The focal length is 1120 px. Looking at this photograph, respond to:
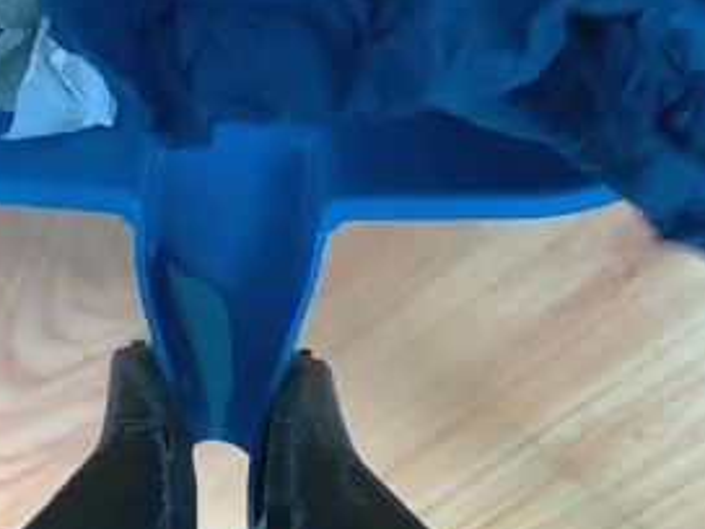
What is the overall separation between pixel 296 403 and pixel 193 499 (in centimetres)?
2.6

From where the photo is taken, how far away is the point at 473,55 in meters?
0.096

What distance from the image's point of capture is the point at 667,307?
17.7cm

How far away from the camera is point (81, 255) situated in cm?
15.6

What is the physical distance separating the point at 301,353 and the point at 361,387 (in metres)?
0.047

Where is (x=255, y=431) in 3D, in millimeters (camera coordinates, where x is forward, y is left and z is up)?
(115, 10, -17)

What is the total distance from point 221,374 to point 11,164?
0.107 feet

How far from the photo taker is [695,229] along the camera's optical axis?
105 mm

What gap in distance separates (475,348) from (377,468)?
0.099ft

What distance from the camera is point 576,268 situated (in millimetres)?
170

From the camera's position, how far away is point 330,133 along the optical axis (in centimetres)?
12.2

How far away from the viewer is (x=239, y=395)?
12.3cm

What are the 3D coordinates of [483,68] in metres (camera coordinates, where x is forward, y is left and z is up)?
(0.096, -0.011, 0.017)

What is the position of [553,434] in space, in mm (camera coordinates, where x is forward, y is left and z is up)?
(193, -33, -28)

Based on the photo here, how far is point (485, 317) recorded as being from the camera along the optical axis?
0.570 ft

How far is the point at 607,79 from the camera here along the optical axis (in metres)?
0.101
